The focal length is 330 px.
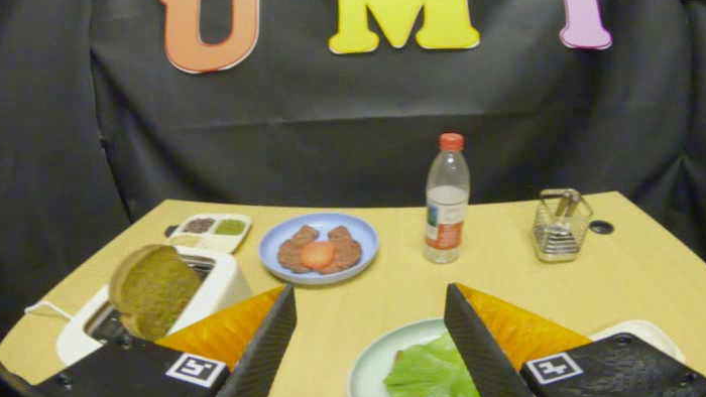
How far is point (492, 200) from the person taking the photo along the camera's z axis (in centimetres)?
81.6

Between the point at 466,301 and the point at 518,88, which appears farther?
the point at 518,88

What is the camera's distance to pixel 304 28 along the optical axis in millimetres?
649

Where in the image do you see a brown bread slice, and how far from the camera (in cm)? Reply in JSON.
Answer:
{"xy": [154, 289], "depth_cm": 20.2}

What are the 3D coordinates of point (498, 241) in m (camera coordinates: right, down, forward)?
(0.263, 0.098, 0.551)

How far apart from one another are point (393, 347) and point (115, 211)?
0.910m

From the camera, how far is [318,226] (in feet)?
2.066

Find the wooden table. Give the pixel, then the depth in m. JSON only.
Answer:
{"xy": [632, 272], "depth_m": 0.372}

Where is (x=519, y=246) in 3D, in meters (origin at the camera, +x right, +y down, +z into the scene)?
(0.294, 0.109, 0.525)

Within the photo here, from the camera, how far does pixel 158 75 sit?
693 mm

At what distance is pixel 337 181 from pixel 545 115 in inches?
22.37

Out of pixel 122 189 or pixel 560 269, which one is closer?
pixel 560 269

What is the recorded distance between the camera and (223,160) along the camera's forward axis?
2.635ft

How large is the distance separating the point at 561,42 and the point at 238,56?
2.649 ft

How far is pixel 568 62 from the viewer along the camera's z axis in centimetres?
61.0

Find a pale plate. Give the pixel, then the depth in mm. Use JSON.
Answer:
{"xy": [363, 383], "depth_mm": 288}

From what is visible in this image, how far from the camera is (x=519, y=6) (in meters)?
0.564

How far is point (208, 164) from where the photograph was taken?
80.8cm

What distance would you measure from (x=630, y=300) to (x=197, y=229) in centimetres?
78.8
